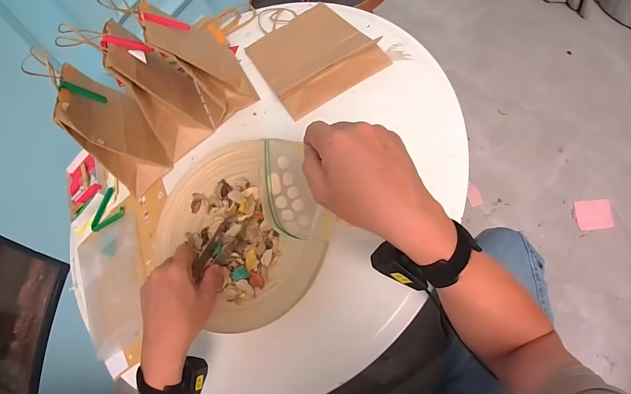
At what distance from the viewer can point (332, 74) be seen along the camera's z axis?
1.985 ft

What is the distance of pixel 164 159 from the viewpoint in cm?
63.7

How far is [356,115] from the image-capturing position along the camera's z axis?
56.7 cm

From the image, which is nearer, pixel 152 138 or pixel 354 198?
pixel 354 198

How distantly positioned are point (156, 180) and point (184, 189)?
0.443ft

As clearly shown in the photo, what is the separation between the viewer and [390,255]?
0.335 metres

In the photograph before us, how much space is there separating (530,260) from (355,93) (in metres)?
0.396

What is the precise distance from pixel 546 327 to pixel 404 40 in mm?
552

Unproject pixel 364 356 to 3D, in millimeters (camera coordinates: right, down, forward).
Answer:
(60, 208, 417)

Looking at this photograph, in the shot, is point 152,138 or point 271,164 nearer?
point 271,164

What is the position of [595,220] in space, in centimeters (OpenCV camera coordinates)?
(92.4, 7.2, 87.7)

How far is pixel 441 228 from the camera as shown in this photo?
29.6cm

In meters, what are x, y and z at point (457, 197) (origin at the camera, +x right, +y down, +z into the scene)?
(0.199, -0.001, 0.462)

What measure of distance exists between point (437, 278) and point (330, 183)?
0.446 feet

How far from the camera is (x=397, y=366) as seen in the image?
0.958 meters

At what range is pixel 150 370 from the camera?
341mm

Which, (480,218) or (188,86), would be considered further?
(480,218)

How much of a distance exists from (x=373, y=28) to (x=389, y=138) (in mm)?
454

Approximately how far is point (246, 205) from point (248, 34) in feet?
1.546

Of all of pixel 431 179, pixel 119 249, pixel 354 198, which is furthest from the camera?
pixel 119 249

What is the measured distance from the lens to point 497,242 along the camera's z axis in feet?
1.411

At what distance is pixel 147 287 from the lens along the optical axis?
1.287ft

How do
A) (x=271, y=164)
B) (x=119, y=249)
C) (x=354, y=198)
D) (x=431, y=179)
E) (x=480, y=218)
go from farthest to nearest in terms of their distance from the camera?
(x=480, y=218), (x=119, y=249), (x=431, y=179), (x=271, y=164), (x=354, y=198)
